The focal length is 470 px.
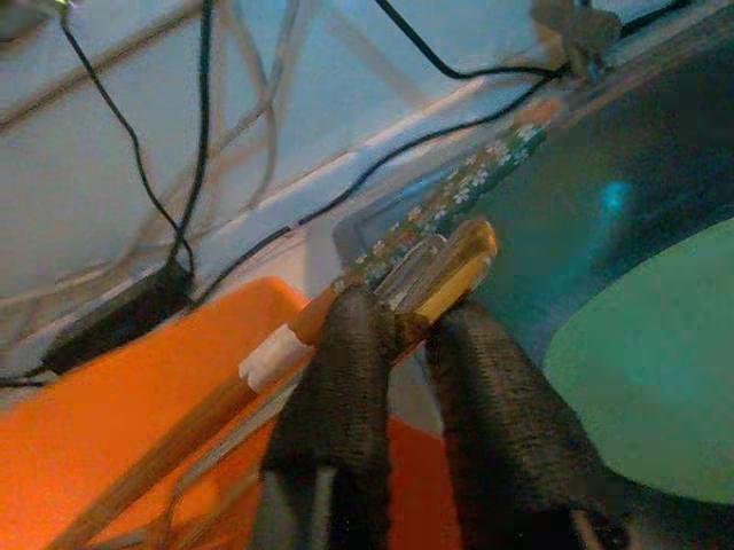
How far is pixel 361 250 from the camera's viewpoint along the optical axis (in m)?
0.348

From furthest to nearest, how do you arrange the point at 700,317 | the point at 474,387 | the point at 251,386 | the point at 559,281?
the point at 559,281, the point at 700,317, the point at 251,386, the point at 474,387

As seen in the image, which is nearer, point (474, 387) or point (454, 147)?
point (474, 387)

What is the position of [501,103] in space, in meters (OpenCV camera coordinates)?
(0.124, -0.162, 0.433)

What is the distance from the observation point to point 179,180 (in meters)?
0.410

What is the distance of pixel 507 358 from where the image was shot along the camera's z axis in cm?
7.1

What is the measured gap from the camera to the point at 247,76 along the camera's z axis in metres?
0.385

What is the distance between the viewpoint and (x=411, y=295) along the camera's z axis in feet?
0.308

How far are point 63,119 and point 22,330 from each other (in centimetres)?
22.0

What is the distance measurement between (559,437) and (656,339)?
1.156ft

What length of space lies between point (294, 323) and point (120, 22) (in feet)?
1.159

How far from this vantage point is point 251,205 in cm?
45.1

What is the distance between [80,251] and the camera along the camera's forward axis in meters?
0.429

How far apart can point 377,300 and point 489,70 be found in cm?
37.0

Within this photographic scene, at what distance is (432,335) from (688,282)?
1.176 ft

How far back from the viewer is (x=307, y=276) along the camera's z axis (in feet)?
1.172

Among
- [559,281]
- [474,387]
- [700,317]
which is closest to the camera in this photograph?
[474,387]

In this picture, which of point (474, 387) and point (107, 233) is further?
point (107, 233)

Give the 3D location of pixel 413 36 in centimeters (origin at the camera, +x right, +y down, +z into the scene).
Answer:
(3.2, -17.7, 34.0)

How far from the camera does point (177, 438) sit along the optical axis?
0.131m

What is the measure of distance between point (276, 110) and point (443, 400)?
15.05 inches

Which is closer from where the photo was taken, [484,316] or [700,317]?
[484,316]

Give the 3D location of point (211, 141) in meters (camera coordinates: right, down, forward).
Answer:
(-0.138, -0.116, 0.400)
